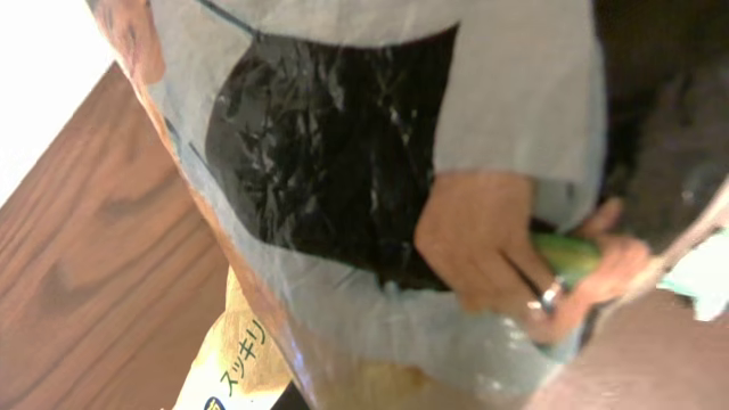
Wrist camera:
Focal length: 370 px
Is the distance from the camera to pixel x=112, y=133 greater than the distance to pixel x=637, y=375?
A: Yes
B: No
A
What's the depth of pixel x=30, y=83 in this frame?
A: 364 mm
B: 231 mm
B
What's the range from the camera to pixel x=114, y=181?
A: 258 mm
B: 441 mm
A
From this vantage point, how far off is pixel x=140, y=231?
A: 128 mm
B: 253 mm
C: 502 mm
B
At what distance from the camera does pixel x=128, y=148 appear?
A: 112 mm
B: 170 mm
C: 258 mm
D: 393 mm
C
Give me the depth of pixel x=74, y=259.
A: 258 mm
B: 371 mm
A
